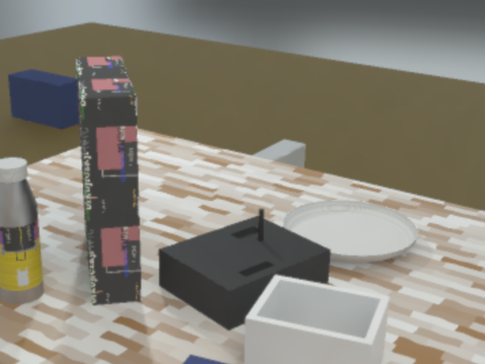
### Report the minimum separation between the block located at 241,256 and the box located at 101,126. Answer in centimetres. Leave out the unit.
2.0

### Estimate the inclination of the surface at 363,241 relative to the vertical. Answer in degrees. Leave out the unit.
90

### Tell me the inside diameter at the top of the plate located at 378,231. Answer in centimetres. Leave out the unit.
15.0

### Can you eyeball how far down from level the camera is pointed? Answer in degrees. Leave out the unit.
21

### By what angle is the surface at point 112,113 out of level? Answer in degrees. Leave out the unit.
90

